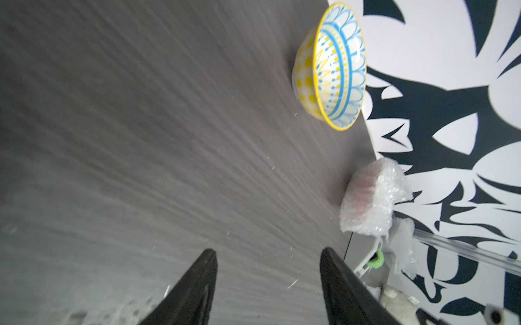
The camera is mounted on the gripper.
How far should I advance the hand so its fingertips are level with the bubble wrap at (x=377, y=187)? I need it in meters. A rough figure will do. Roughly 0.19 meters.
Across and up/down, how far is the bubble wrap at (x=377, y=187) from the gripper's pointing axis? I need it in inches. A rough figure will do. It's 7 inches to the right and 4 inches down.
